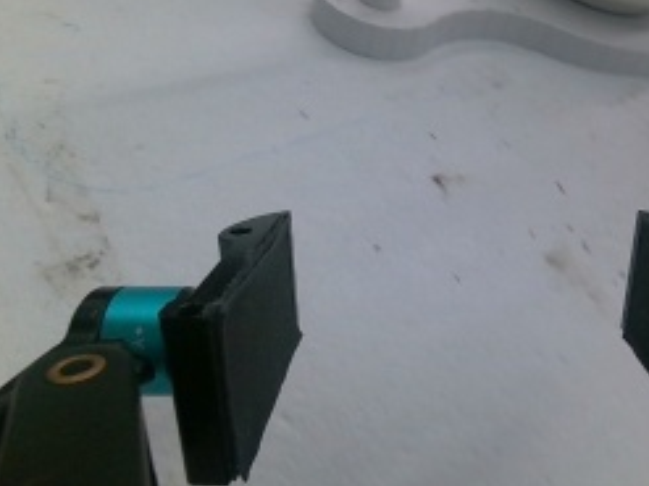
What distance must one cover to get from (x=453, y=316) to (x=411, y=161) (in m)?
0.07

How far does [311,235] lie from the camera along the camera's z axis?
0.19m

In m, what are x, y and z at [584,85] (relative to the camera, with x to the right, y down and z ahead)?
(0.129, -0.079, 0.267)

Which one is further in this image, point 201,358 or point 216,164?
point 216,164

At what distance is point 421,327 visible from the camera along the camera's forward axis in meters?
0.17

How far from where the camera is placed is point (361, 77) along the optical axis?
244 millimetres

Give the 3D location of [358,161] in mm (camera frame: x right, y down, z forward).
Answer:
(13, -30, 211)

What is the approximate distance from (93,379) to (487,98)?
21.9 centimetres

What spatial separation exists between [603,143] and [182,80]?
178 mm

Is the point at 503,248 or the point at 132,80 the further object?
the point at 132,80

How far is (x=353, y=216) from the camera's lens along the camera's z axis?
19.4 centimetres

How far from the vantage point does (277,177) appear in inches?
7.93

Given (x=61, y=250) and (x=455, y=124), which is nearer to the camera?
(x=61, y=250)

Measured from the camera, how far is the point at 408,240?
190 mm

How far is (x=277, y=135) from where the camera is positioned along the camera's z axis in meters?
0.22

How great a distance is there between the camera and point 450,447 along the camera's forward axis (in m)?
0.15

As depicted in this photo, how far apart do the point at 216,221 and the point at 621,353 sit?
13.5 centimetres
